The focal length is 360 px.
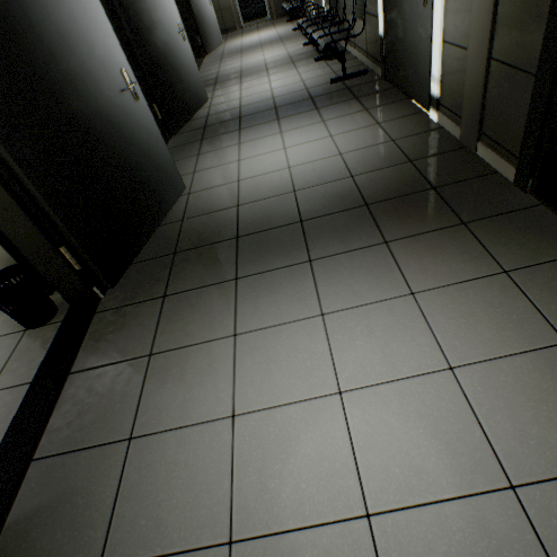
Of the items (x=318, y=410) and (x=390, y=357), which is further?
(x=390, y=357)

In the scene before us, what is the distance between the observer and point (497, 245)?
2.03 meters

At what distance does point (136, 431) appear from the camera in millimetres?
1707

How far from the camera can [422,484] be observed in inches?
47.9

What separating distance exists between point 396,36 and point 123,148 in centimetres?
321

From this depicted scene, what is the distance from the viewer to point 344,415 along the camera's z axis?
1.49m

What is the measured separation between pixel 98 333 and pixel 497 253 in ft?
8.05

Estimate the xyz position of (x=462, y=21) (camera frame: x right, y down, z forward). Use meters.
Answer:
(1.37, -1.89, 2.72)

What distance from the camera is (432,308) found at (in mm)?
1804

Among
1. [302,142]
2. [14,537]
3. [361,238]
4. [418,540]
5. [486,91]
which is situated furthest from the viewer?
[302,142]

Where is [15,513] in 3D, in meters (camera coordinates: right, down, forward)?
(-1.12, 1.01, 1.55)

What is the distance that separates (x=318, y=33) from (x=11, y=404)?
6.24 metres

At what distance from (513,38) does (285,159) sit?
2.02 metres

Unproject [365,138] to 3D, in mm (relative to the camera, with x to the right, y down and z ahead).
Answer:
(870, -1371, 3608)

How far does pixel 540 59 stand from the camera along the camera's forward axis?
1.96 metres

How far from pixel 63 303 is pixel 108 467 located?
1503mm

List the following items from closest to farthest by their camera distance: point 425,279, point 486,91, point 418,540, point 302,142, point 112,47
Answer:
point 418,540 → point 425,279 → point 486,91 → point 112,47 → point 302,142

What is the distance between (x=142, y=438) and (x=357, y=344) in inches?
43.7

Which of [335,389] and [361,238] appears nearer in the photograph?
[335,389]

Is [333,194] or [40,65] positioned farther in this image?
[333,194]

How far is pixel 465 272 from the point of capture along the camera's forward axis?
193 centimetres

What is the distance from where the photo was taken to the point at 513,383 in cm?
140

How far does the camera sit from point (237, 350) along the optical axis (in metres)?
1.93
